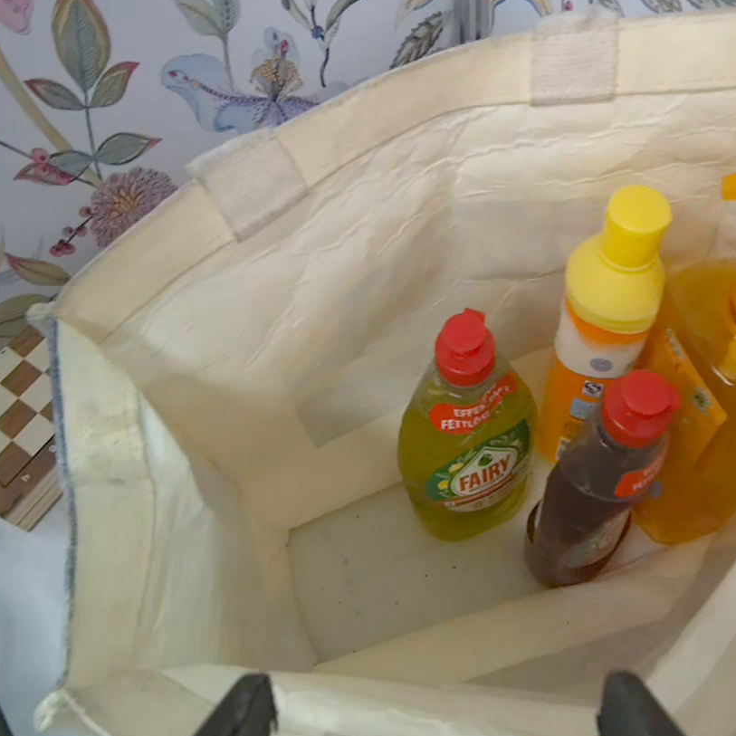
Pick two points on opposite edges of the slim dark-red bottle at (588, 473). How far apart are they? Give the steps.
Real span: about 4.3 cm
Opposite edges: (558, 457), (638, 501)
Apparent span = sqrt((638 - 558)^2 + (501 - 457)^2) = 91 px
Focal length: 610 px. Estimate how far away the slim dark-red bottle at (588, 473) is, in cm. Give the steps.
Depth = focal length * real span / apparent span = 610 * 4.3 / 91 = 28.8 cm
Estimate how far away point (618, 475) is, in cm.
28.5
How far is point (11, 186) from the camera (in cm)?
50.1
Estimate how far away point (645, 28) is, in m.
0.255
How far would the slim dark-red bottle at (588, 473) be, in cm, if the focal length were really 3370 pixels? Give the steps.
Depth = focal length * real span / apparent span = 3370 * 4.3 / 91 = 159.2 cm
